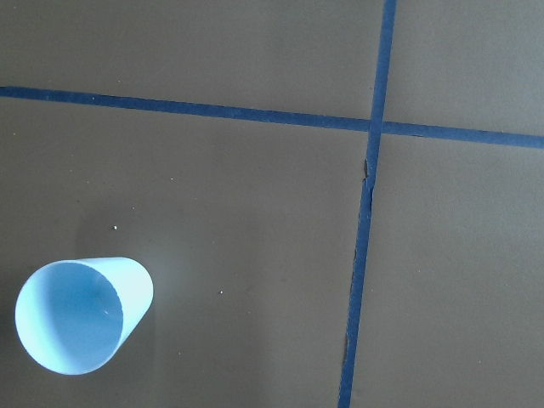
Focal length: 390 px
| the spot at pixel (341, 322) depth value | 0.336m |
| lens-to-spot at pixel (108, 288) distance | 0.344m |
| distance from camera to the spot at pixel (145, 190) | 0.342m |
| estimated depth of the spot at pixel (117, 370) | 0.347m |
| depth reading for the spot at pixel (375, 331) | 0.335m |
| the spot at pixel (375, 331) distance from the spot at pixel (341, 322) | 0.030m |
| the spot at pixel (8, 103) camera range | 0.346m |
